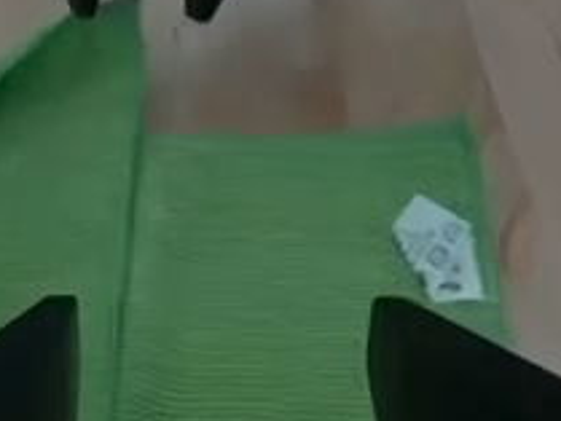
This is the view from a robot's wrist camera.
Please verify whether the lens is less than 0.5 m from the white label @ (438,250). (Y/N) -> Y
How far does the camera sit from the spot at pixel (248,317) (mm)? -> Around 226 mm.
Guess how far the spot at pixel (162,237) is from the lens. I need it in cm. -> It's 23.9 cm away.
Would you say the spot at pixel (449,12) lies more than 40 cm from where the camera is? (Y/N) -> N
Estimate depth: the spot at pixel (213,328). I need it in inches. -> About 8.8 in.
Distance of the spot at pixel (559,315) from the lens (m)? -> 0.233 m.
